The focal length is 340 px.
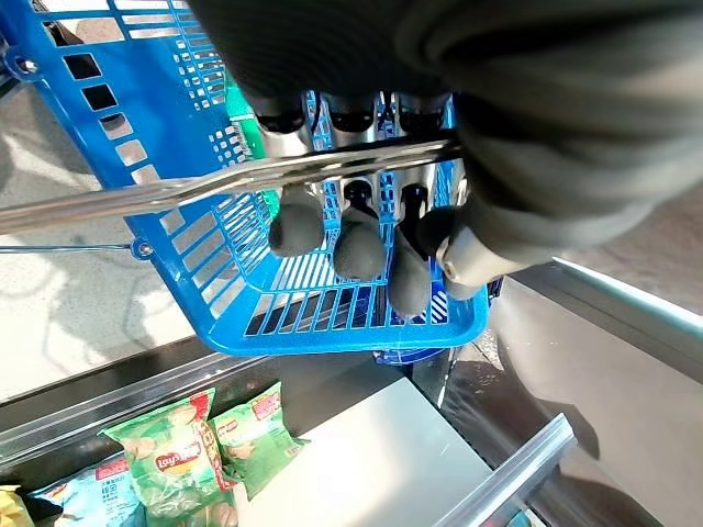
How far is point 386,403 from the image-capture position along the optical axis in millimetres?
942

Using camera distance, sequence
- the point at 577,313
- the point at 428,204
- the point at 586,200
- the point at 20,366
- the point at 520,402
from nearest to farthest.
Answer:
the point at 586,200 → the point at 428,204 → the point at 20,366 → the point at 577,313 → the point at 520,402

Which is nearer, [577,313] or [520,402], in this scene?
[577,313]

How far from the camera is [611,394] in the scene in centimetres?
73.5

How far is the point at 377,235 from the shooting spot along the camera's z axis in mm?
133

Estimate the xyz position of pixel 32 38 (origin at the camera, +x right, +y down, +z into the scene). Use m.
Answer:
(-0.173, -0.130, 0.177)

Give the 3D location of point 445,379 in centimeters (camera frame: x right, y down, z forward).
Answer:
(29.8, 32.7, 118.4)

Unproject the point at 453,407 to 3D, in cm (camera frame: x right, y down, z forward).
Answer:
(32.5, 42.5, 118.4)

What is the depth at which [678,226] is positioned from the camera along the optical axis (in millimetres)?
568

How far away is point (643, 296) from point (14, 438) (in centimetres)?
107.9

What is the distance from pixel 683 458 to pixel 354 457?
657mm

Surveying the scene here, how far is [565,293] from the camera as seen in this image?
0.764 meters

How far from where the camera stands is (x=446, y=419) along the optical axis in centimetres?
91.8

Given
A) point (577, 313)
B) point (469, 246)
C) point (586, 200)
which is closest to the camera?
point (586, 200)

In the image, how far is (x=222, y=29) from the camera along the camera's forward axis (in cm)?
6.6

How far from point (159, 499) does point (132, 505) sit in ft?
0.135

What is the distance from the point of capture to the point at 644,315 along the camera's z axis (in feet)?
2.050

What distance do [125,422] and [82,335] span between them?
199 millimetres

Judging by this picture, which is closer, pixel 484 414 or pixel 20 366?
pixel 20 366

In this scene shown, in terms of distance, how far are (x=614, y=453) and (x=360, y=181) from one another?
925mm

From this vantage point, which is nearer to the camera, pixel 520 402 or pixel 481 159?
pixel 481 159

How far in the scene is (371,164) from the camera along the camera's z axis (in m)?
0.110
